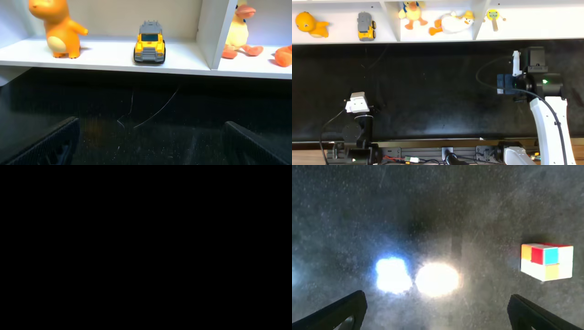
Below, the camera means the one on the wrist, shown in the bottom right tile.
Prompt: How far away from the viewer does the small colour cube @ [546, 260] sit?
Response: 8.7 in

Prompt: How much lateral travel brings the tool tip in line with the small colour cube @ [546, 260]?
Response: 6.3 in right

